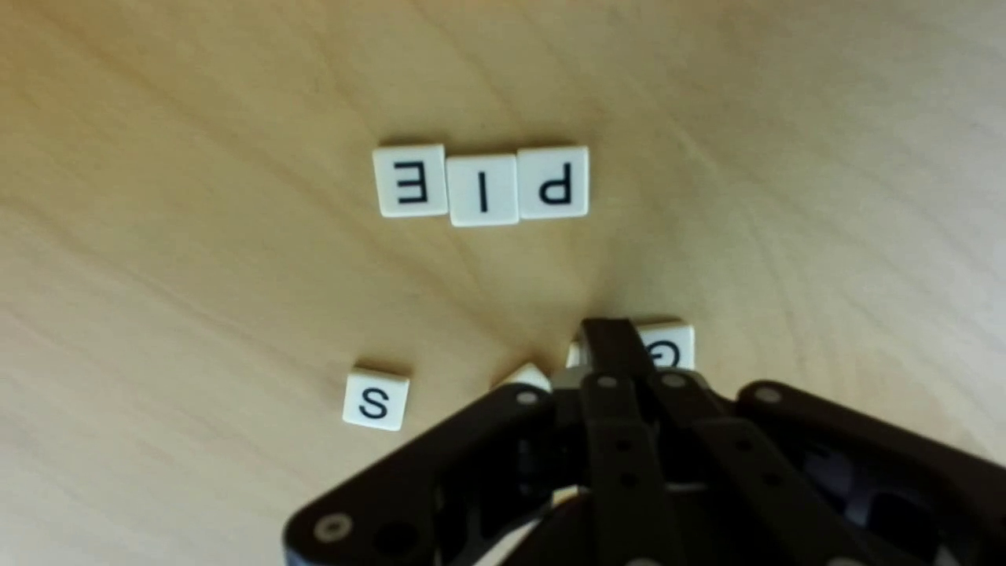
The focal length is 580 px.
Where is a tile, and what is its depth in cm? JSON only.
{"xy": [375, 390], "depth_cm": 17.8}
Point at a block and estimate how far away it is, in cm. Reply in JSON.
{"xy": [410, 175], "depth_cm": 15.2}
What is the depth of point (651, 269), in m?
0.167
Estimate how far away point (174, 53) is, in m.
0.144
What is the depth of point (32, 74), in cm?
14.6
